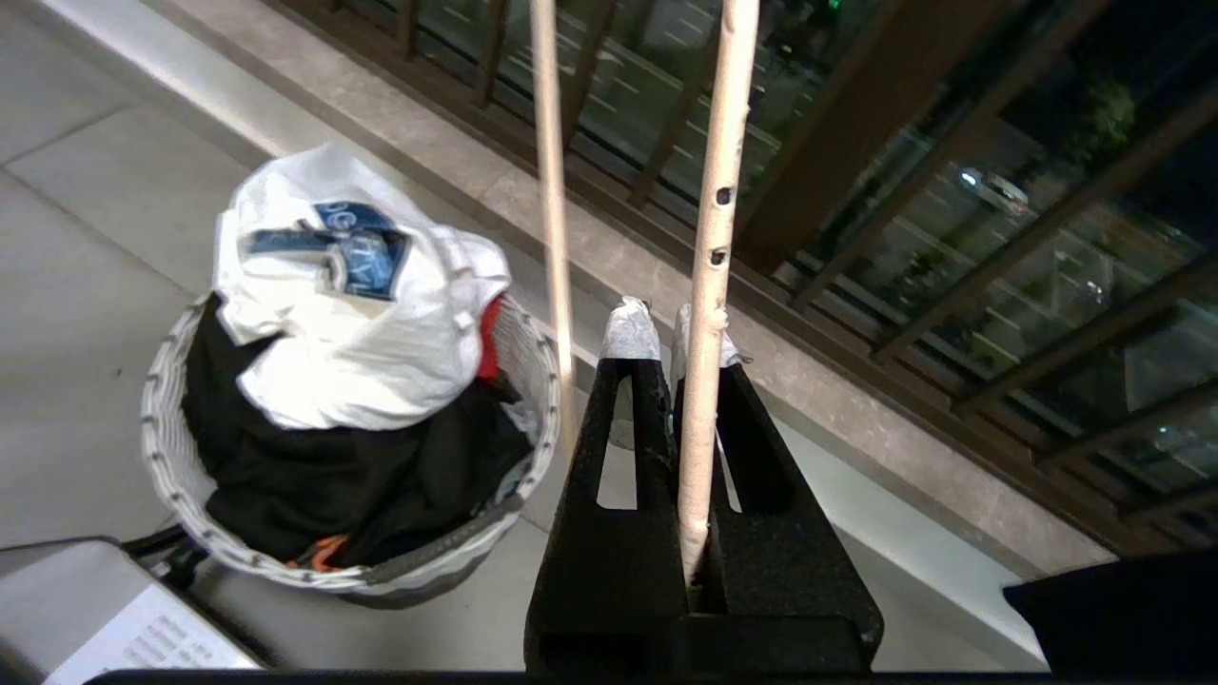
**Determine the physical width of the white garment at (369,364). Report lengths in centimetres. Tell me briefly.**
Looks like 26.4cm.

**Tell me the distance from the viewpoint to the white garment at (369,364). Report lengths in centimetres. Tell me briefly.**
Around 51.1cm.

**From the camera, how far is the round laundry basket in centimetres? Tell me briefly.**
It's roughly 48.6cm from the lens.

